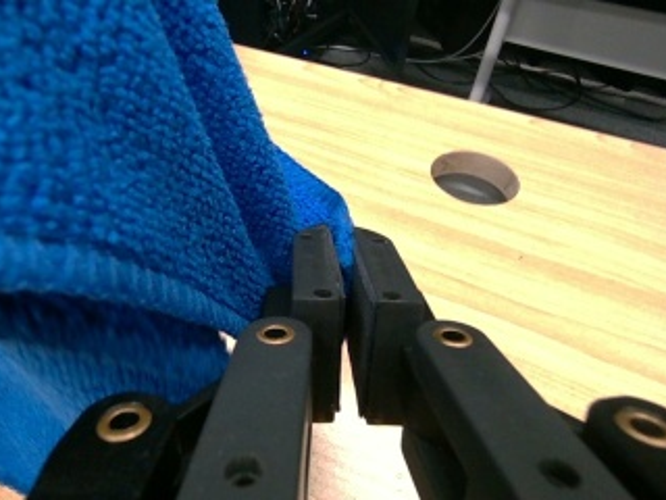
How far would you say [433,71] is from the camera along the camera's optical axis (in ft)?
5.633

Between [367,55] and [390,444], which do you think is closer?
[390,444]

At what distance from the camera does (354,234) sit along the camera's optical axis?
0.117m

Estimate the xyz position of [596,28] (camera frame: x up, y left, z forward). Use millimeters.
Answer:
(589, -695, 1243)

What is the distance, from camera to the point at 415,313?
79mm

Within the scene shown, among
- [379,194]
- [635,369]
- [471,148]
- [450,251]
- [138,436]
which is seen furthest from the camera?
[471,148]

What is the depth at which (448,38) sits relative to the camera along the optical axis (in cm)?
175.1

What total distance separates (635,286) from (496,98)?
154.3cm

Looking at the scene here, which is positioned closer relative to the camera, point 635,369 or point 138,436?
point 138,436

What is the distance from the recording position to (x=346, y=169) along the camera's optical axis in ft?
0.866

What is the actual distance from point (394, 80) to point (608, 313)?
1.600 metres

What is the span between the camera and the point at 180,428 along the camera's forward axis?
0.189 ft

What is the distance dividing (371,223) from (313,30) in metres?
1.618

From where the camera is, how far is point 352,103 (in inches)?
12.40

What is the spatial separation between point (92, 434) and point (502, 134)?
0.973 ft

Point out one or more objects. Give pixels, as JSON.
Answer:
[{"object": "cloth", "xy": [69, 157]}]

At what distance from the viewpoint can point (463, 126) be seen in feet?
0.993

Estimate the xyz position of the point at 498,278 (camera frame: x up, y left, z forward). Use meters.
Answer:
(-0.013, -0.076, 0.216)
